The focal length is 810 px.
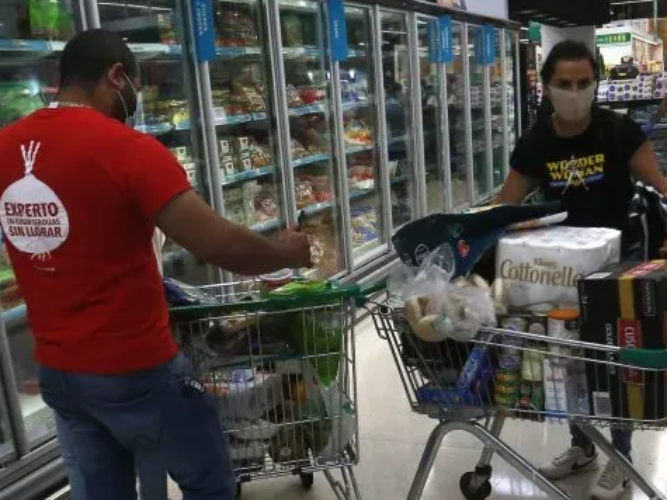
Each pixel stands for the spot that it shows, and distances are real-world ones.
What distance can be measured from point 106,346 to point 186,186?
45 centimetres

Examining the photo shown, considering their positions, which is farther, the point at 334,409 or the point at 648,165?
the point at 648,165

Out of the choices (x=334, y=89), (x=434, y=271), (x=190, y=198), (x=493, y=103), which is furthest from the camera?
(x=493, y=103)

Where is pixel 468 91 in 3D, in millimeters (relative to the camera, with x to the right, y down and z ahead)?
(1356, -1590, 8241)

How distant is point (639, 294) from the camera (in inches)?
82.6

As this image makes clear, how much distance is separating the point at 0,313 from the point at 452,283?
5.73 ft

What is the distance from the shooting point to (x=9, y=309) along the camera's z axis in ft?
10.8

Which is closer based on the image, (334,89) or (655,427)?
(655,427)

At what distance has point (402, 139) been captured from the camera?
7.01 m

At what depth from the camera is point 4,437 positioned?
313cm

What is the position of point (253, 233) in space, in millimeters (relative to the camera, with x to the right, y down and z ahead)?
(-201, -39, 2013)

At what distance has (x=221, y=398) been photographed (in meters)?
2.41

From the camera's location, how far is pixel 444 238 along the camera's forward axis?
2379 mm

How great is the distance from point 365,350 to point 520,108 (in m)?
7.25

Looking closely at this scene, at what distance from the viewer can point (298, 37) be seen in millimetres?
5588

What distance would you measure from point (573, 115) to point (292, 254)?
1.38 metres

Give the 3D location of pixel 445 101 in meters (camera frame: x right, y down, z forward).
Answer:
(1.04, -1.37, 7.57)

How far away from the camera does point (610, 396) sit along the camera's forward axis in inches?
86.6

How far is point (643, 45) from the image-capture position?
69.8 feet

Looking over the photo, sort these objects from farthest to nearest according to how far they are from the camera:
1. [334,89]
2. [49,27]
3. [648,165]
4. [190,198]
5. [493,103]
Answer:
[493,103], [334,89], [49,27], [648,165], [190,198]

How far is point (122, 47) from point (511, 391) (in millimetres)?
1437

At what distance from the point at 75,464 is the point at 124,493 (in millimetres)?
250

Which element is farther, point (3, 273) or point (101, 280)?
point (3, 273)
